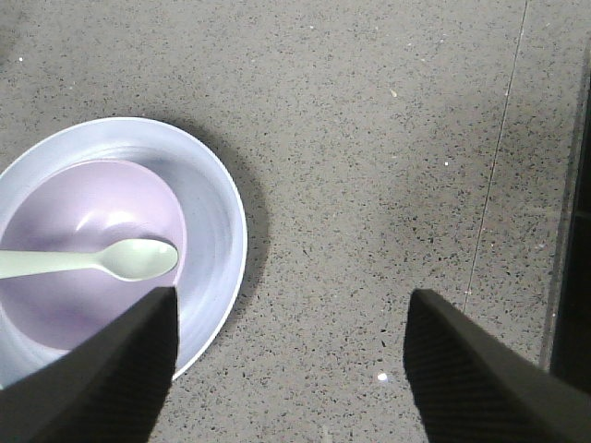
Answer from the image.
**Question:** i need the depth for the spot at (553, 65)
Report lengths in centimeters.
**Answer:** 39.5 cm.

**Question:** Find the depth of the spot at (449, 426). Report lengths in centimeters.
**Answer:** 8.7 cm.

**Question:** How far into the scene is the spot at (554, 156), counting from the camera (centimeters)?
**Answer:** 36.6 cm.

**Question:** Depth to the spot at (524, 113), please. Report lengths in centimeters.
**Answer:** 38.1 cm.

